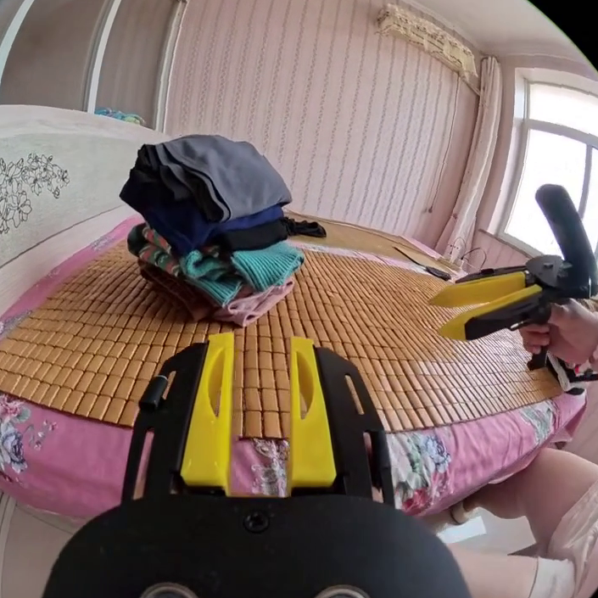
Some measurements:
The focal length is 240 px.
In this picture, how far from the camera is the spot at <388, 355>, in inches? About 17.9 in from the camera.
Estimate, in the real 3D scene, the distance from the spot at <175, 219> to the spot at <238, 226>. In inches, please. Roughly 4.1 in in a straight line.
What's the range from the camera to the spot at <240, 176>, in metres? About 0.396 m from the camera.
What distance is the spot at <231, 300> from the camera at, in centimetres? Approximately 41.2 cm.
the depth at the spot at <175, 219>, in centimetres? That's 31.0 cm.
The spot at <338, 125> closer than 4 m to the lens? yes
